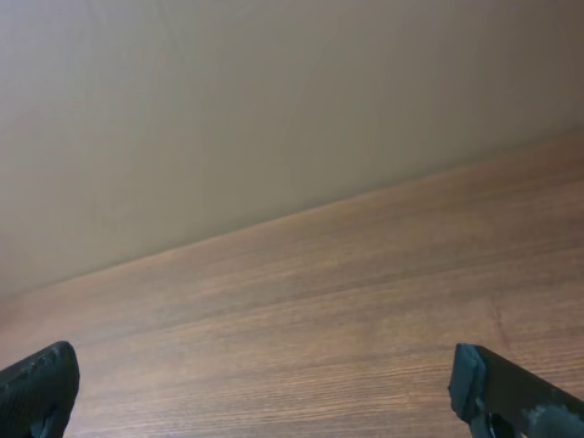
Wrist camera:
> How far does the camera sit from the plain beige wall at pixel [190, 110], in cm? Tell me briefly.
Around 60.2 centimetres.
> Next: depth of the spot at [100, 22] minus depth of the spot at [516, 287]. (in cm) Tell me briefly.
That's about 21.3 centimetres.
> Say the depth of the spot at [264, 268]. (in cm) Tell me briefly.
Close to 53.0 centimetres.
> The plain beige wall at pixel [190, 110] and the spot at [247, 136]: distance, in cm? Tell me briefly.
It comes to 9.7 centimetres.
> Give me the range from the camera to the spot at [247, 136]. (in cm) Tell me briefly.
That's 61.2 centimetres.
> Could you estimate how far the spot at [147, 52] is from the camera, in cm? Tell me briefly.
I'd say 56.8 centimetres.
